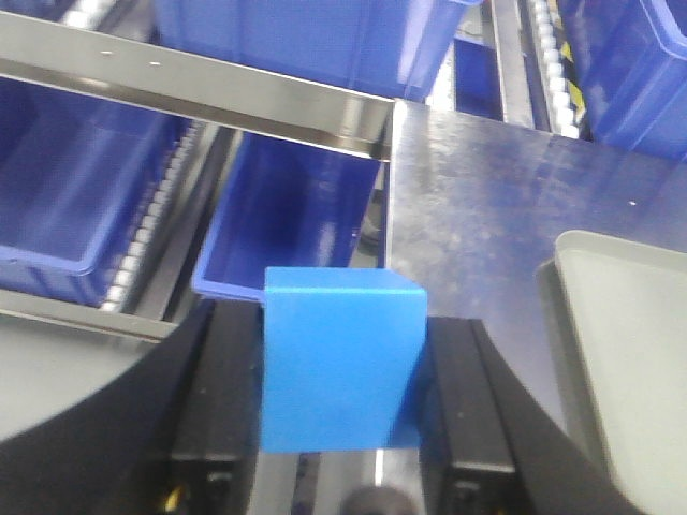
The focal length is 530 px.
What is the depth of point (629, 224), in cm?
52.2
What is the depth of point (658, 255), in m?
0.47
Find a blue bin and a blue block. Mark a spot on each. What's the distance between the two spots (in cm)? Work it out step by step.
Blue bin: pixel (378, 47), depth ≈ 57.7 cm
Blue block: pixel (345, 327), depth ≈ 10.6 cm
Offset in the image plane ≈ 22.6 cm
Depth offset = 57.7 − 10.6 = 47.1 cm
Distance = √(offset in the image plane² + depth offset²) = √(22.6² + 47.1²) = 52.2 cm
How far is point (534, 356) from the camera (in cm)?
38.9
